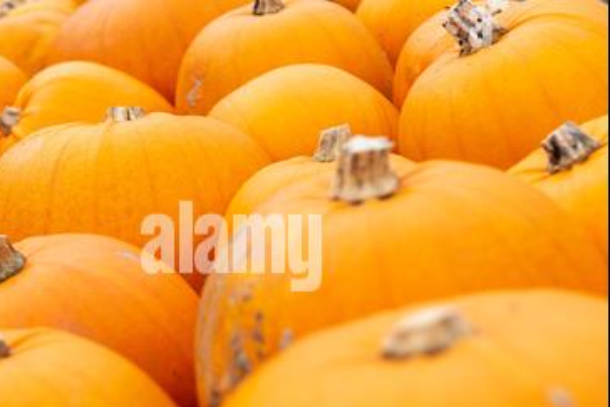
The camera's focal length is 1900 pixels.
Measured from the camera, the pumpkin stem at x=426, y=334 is 1.18 metres away.
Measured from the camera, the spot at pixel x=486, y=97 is 1.76 metres away.
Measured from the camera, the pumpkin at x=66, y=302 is 1.58 metres away.
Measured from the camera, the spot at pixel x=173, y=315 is 1.62 metres away.
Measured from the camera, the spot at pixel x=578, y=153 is 1.51 metres away.
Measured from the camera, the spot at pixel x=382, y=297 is 1.34 metres away.
